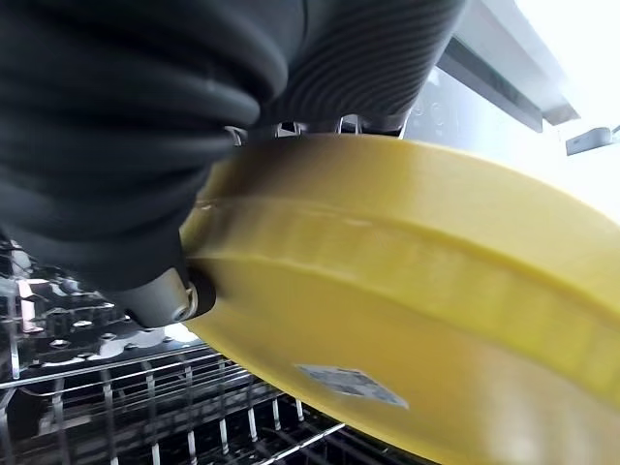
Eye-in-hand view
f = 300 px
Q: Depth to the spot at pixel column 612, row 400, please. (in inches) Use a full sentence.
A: The estimated depth of the spot at pixel column 612, row 400 from the camera is 2.6 inches.
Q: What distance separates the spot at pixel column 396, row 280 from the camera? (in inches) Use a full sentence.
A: The spot at pixel column 396, row 280 has a depth from the camera of 2.7 inches.
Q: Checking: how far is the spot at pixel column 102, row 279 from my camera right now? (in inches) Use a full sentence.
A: The camera sees the spot at pixel column 102, row 279 at a depth of 2.7 inches.
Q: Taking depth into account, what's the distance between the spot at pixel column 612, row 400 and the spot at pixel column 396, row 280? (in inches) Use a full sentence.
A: The distance separating the spot at pixel column 612, row 400 and the spot at pixel column 396, row 280 is roughly 2.1 inches.
